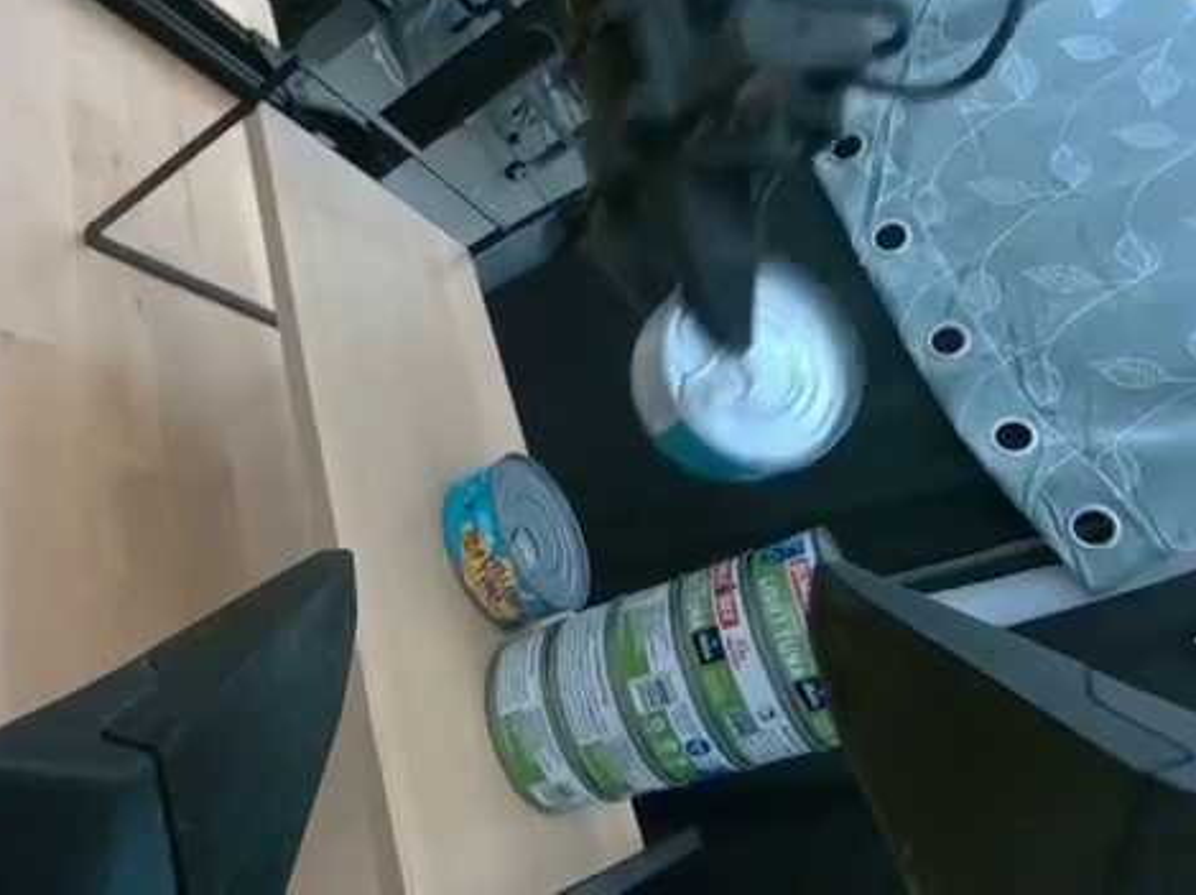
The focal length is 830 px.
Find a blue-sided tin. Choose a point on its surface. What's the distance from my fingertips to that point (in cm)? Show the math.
Where the fingertips would meet: pixel (588, 579), depth ≈ 10.9 cm
Blue-sided tin: pixel (513, 536), depth ≈ 38.8 cm
Forward = object depth - fingertip depth = 38.8 - 10.9 = 27.9 cm
Right of the fingertips ≈ -0.8 cm
Down from the fingertips ≈ 2.7 cm
Straight-line distance = √(forward² + right² + down²) = √(27.9² + (-0.8)² + 2.7²) = 28.0 cm
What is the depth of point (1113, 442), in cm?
100.1
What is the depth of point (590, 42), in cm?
33.6
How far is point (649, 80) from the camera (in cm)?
32.5
